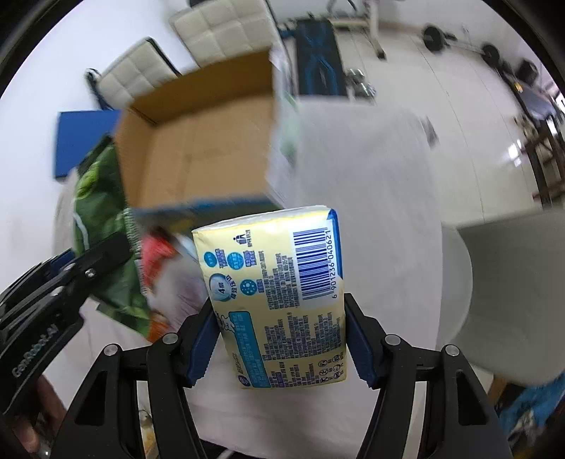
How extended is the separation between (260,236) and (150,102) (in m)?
0.475

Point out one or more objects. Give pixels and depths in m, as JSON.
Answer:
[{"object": "yellow tissue pack", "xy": [278, 293], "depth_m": 0.090}]

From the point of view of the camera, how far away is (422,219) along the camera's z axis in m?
0.250

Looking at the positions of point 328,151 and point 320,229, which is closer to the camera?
point 320,229

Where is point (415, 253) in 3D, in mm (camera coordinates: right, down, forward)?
(177, 18, 246)

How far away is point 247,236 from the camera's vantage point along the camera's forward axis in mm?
87

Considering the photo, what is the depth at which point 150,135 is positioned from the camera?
0.399m

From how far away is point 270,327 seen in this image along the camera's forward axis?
0.093 meters

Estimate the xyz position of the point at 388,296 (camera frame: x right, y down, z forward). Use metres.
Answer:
(0.137, 0.073, 0.247)

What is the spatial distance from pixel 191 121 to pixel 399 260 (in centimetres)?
43.9

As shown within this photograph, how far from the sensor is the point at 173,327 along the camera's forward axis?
0.319 metres

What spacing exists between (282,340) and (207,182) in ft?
0.996

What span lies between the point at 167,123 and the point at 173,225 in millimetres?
249

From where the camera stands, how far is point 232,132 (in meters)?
0.335

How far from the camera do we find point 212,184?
13.02 inches

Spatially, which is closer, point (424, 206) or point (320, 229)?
point (320, 229)

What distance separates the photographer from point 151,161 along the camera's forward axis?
38.1cm

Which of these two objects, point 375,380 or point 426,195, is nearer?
point 375,380
